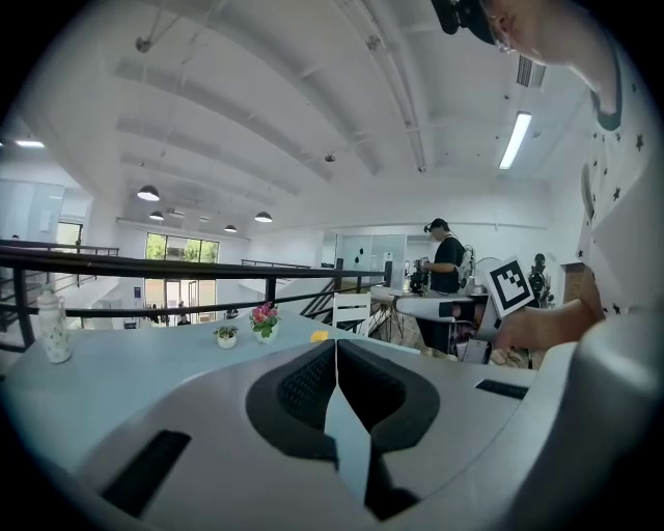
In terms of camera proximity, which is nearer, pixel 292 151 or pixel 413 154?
pixel 413 154

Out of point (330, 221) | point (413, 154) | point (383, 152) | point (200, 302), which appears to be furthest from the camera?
point (200, 302)

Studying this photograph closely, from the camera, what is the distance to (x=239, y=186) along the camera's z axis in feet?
14.517

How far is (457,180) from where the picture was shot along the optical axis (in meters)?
2.661

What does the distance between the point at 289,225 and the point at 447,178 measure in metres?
4.903

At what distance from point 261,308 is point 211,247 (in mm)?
7218

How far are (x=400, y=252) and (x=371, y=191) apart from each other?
2.424 meters

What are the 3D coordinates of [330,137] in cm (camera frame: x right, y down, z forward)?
(-5.7, -264.5, 272.3)

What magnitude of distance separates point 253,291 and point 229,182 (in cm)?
455.3

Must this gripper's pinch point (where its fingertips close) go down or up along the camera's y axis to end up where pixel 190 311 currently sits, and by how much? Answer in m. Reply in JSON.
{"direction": "down", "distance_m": 0.186}

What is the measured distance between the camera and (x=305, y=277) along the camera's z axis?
1269mm

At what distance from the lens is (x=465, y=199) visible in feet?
8.430

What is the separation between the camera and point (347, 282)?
469.6 centimetres

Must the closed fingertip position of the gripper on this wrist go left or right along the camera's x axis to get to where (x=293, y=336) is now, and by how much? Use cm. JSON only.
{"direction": "left", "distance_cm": 17.6}

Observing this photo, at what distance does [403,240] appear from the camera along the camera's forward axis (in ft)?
16.947

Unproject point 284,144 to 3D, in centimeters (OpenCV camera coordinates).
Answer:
(-109.5, -272.3, 295.4)

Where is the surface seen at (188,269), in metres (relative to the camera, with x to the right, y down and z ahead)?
(-0.672, 0.021, 0.574)

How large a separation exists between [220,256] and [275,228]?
112.53 inches

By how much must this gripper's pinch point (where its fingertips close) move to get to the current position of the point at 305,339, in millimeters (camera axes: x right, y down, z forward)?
(-122, 257, 493)

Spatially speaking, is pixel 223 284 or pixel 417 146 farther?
pixel 223 284

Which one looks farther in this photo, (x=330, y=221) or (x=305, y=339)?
(x=330, y=221)

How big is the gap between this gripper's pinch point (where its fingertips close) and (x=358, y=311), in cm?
125.8

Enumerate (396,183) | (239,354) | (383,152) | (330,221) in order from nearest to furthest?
(239,354) < (383,152) < (396,183) < (330,221)

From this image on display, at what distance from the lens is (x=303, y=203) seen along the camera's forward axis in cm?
513.7

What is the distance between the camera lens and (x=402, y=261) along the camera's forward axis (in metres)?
5.159

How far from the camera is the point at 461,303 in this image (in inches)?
6.48

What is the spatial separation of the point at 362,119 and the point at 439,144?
1527 millimetres
